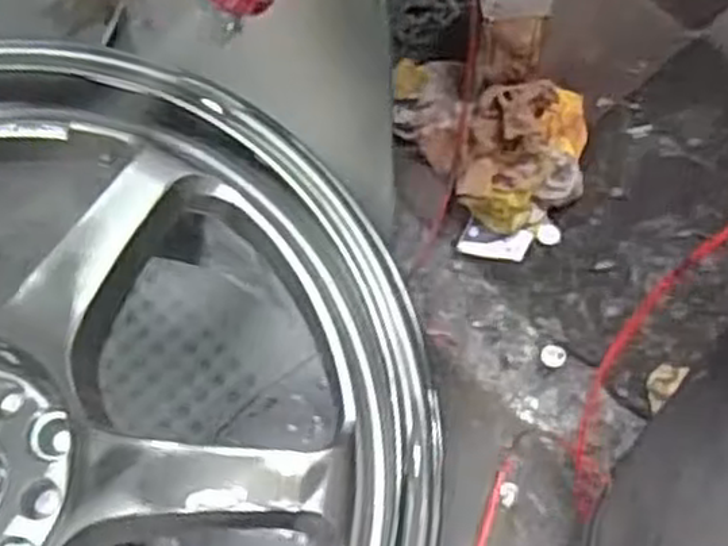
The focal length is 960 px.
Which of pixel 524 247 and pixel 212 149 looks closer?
pixel 212 149

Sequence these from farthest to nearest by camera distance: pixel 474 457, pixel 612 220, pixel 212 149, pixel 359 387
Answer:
pixel 612 220, pixel 474 457, pixel 212 149, pixel 359 387

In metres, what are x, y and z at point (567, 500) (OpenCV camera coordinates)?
(0.305, 0.341, 1.434)

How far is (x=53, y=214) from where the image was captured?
65.8cm

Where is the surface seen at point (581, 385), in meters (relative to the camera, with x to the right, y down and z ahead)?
(0.344, 0.178, 1.514)

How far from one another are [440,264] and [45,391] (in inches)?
45.36

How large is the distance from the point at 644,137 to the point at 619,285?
0.31 metres

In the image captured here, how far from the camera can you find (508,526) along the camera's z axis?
1.43 m

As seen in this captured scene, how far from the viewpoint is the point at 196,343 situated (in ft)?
5.22

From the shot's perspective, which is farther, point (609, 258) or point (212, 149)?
point (609, 258)

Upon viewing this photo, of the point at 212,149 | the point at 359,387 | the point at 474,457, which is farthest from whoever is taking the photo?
the point at 474,457

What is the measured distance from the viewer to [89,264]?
493 millimetres

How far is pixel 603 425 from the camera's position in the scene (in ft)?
4.87

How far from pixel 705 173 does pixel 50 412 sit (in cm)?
144.7

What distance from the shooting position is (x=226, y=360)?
5.192 ft

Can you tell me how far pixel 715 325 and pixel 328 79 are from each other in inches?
29.56

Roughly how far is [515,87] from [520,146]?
0.348 feet

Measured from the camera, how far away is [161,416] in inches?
62.27

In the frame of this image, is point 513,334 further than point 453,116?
No

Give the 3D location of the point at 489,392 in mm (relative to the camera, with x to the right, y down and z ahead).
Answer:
(202, 192, 1540)

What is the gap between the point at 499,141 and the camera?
65.68 inches

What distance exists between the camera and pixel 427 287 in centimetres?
161.2

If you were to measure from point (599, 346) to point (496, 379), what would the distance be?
17.3cm
